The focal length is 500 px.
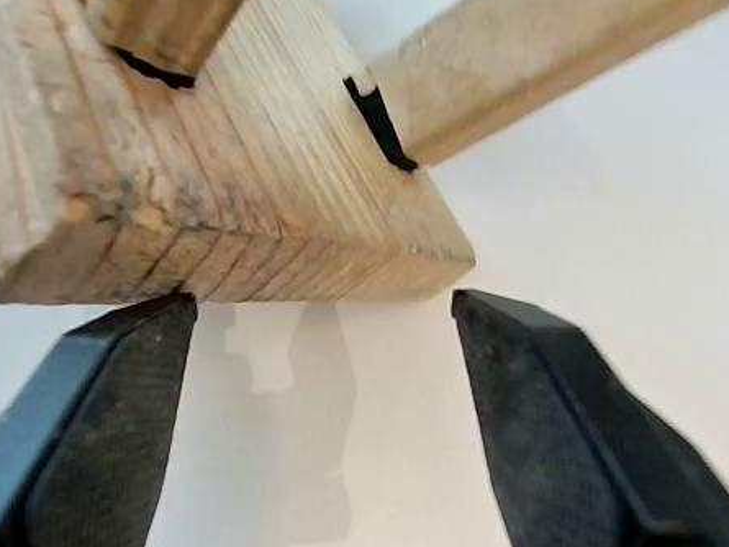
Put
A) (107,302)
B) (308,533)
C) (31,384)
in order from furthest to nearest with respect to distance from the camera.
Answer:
1. (308,533)
2. (107,302)
3. (31,384)

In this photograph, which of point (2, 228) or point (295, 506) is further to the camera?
point (295, 506)

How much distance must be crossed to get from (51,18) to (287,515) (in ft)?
0.396

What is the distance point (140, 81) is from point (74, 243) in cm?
3.0

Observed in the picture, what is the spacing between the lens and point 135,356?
0.072 meters

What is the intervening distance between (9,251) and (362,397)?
105 mm

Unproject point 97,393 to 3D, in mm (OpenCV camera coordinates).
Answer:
(-34, 16, 63)

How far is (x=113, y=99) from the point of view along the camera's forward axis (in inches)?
3.02

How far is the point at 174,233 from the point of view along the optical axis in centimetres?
7.6

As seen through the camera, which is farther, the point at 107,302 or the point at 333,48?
the point at 333,48

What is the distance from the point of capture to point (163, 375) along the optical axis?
0.081 metres

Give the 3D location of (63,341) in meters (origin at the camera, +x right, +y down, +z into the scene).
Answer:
(-0.042, 0.010, 0.068)

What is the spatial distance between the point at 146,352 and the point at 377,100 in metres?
0.109

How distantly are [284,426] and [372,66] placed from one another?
0.112 m

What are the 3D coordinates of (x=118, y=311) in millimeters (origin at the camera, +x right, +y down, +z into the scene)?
(-40, 6, 78)

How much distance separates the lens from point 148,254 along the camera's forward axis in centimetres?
7.8

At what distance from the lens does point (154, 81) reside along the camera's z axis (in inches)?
3.30

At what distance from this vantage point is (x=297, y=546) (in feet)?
0.420

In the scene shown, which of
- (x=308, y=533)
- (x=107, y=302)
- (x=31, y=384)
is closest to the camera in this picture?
(x=31, y=384)

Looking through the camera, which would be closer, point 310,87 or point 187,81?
point 187,81

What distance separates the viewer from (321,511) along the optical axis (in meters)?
0.133

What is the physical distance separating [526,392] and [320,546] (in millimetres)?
86

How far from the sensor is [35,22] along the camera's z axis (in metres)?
0.075
